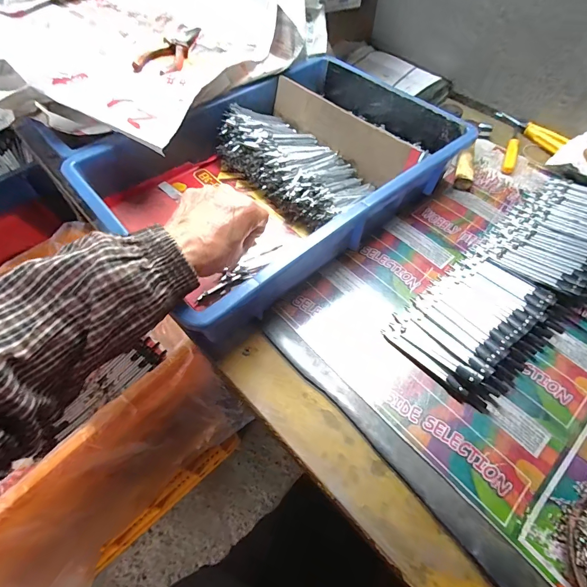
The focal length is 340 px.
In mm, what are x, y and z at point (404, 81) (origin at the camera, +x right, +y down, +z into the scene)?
(190, -361, 594)

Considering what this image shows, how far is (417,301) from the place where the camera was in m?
0.38

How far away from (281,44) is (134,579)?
108.9 cm

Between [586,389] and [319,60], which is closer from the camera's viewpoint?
[586,389]

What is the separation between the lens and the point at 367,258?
421 mm

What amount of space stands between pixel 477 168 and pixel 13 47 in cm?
61.9

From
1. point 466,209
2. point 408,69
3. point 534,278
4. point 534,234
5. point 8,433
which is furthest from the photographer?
point 408,69

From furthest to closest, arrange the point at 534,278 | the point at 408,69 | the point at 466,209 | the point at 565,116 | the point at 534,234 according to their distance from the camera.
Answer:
the point at 408,69 > the point at 565,116 > the point at 466,209 > the point at 534,234 > the point at 534,278

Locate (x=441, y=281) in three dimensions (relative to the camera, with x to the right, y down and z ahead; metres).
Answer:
(0.171, -0.013, 0.396)

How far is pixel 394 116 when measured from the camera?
515mm

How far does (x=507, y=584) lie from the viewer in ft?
0.81

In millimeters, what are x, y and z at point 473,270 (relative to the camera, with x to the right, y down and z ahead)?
(209, -26, 399)

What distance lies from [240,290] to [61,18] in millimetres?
483

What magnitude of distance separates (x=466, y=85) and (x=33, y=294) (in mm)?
722

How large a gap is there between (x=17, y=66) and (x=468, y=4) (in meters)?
0.66

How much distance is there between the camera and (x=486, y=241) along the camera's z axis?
1.422 feet

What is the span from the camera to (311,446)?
0.982 ft

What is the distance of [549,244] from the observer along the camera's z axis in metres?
0.41

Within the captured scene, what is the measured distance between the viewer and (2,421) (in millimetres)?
209

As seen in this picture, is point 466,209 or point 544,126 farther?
point 544,126

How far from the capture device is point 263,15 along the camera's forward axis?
50.3 cm

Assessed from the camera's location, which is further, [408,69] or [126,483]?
[408,69]

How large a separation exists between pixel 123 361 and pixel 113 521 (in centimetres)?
27.7
